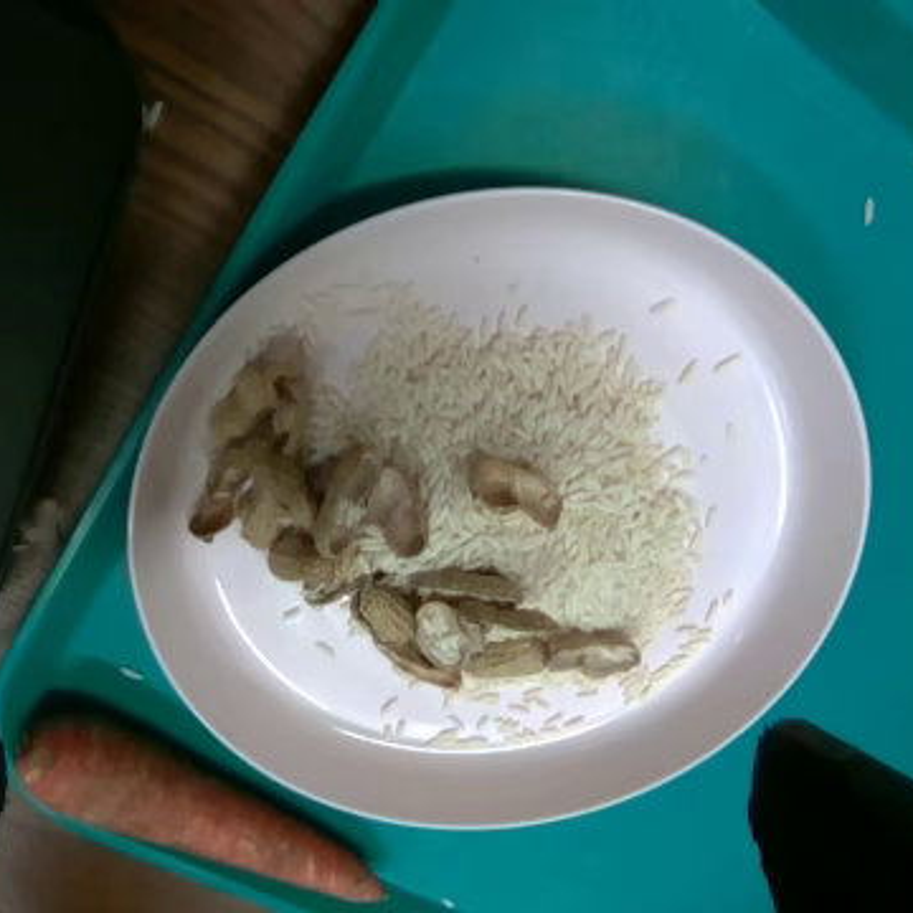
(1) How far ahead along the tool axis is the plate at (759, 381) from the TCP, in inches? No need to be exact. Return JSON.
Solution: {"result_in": 5}
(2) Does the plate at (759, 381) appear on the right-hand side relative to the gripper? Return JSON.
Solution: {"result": true}
